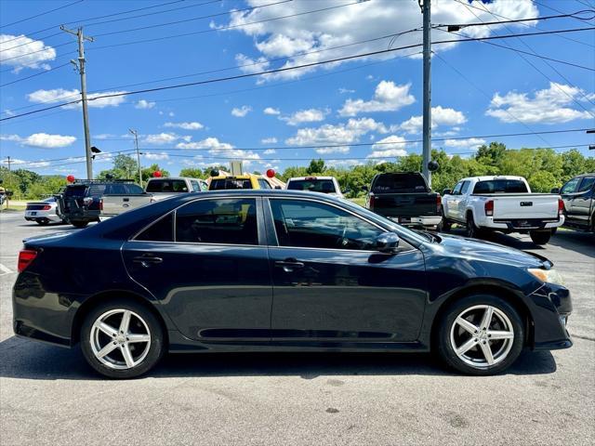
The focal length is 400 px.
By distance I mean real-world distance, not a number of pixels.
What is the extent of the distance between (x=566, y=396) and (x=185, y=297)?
302 cm

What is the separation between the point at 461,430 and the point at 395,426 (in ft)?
1.36

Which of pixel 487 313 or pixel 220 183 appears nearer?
pixel 487 313

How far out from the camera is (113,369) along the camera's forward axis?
3.35m

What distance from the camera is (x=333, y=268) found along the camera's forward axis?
3.24 meters

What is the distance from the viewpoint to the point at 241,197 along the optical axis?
11.6 ft

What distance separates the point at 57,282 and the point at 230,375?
1.64 meters

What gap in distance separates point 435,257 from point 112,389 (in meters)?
2.80

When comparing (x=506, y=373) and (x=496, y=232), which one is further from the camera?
(x=496, y=232)

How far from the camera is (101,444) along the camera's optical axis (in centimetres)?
249

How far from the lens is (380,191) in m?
11.6

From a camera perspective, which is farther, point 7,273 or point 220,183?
point 220,183

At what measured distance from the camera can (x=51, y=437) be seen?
2568 millimetres

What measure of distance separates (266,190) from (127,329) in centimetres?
164

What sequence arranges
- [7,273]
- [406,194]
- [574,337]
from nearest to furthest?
[574,337]
[7,273]
[406,194]

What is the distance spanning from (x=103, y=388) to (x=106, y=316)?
0.57 metres

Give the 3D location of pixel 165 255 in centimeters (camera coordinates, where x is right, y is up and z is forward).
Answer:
(-108, -26, 331)

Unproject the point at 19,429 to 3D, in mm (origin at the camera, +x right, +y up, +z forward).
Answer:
(-1838, -1365, 2658)

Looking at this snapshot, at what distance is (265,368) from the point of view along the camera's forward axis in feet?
11.6

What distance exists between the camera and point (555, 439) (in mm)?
2486

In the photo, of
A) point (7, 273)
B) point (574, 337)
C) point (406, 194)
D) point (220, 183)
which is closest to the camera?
point (574, 337)

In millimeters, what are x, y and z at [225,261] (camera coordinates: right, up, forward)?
(-588, -315, 3289)

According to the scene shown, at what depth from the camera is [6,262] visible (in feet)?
29.4
